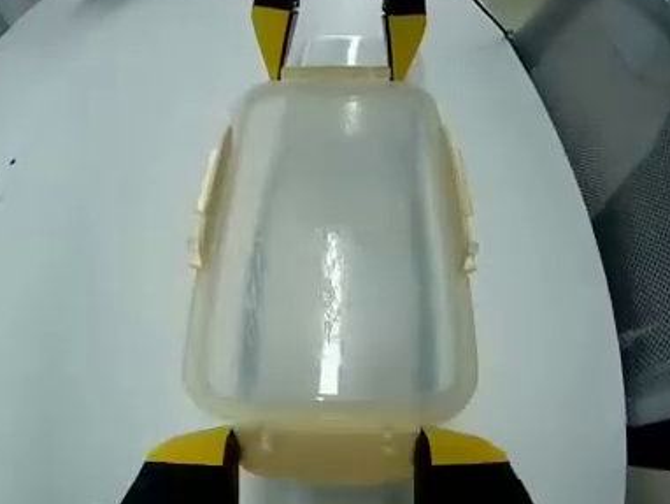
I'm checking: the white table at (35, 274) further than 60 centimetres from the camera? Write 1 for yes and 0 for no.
0

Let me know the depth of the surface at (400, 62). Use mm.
Somewhere near 182 millimetres.

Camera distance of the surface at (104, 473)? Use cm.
It's about 17.0 centimetres away.

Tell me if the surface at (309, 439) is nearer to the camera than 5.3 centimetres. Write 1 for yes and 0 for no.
0

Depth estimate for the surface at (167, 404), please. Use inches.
Looks like 7.6 inches.

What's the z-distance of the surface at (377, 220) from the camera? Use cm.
About 19.1 centimetres.

